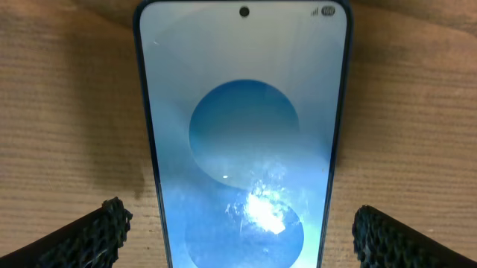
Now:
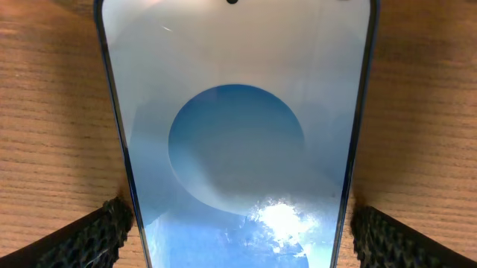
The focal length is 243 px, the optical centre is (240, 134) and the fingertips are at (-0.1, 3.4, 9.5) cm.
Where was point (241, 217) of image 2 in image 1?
[248, 192]
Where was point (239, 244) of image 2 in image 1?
[245, 216]
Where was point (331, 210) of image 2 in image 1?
[321, 182]
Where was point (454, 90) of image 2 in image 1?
[411, 84]
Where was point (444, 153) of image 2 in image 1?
[406, 135]
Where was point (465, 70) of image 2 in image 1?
[417, 69]
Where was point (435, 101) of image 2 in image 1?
[398, 93]
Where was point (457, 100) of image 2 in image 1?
[413, 92]
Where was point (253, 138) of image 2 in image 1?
[258, 124]
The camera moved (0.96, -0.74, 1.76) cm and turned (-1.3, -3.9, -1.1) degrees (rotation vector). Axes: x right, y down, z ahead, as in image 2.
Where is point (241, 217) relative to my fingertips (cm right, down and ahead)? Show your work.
In image 1: (248, 192)
Lens distortion: small
Without the rotation = (248, 192) rotated by (1.3, 3.9, 1.1) degrees = (263, 187)
Shift in y = 187 - 217 = -30 px
Pixels from centre = 187 - 134 = 53 px
Depth = (focal length * move down - pixels from centre * move ahead) / shift = (243 * (-0.74) - 53 * 1.76) / (-30) = (-179.82 - 93.28) / (-30) = -273.1 / (-30) = 9.1 cm
Right of the camera = (x - centre x) * depth / focal length = (241 - 240) * 9.1 / 243 = 0.0 cm
Down from the camera = (y - centre y) * depth / focal length = (217 - 134) * 9.1 / 243 = 3.1 cm
Offset = (right, down, depth) - fingertips = (0.0, 3.1, 9.1) - (-0.1, 3.4, 9.5) = (0.1, -0.3, -0.4) cm
Is that point where the fingertips would close? yes
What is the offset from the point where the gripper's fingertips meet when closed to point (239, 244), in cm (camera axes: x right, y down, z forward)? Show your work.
In image 1: (245, 216)
Lens distortion: small
Without the rotation = (245, 216) rotated by (1.3, 3.9, 1.1) degrees = (260, 210)
Shift in y = 210 - 244 = -34 px
Pixels from centre = 210 - 134 = 76 px
Depth = (focal length * move down - pixels from centre * move ahead) / shift = (243 * (-0.74) - 76 * 1.76) / (-34) = (-179.82 - 133.76) / (-34) = -313.58 / (-34) = 9.2 cm
Right of the camera = (x - centre x) * depth / focal length = (239 - 240) * 9.2 / 243 = 0.0 cm
Down from the camera = (y - centre y) * depth / focal length = (244 - 134) * 9.2 / 243 = 4.2 cm
Offset = (right, down, depth) - fingertips = (0.0, 4.2, 9.2) - (-0.1, 3.4, 9.5) = (0.1, 0.8, -0.3) cm
Is that point where the fingertips would close? yes
